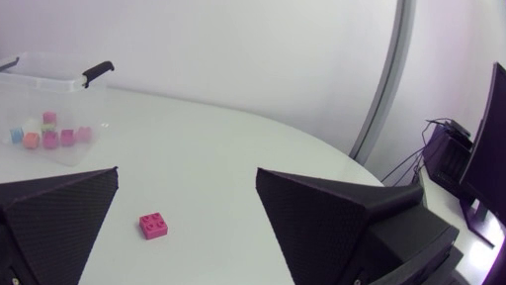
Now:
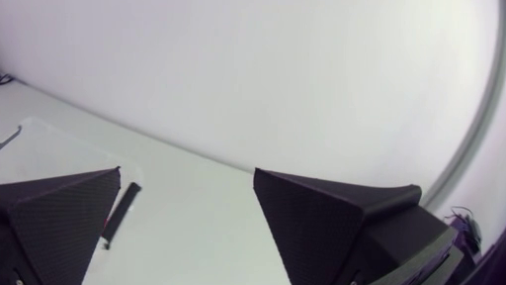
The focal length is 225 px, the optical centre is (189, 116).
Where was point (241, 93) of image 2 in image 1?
[188, 31]
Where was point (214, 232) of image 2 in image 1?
[184, 135]
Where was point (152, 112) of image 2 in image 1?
[121, 64]
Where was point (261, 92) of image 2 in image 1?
[203, 27]
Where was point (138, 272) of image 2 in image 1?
[115, 162]
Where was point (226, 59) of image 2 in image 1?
[172, 7]
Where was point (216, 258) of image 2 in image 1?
[189, 151]
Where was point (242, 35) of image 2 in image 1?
out of view
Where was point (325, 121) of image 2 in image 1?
[262, 42]
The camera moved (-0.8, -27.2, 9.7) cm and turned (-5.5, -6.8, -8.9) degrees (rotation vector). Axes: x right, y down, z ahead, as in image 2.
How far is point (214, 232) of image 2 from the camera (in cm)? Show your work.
Match in image 1: (184, 135)
Lens distortion: too large to triangulate
Depth ≈ 47.1 cm
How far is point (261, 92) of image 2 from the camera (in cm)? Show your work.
Match in image 1: (203, 27)
Lens distortion: too large to triangulate
Depth ≈ 53.9 cm
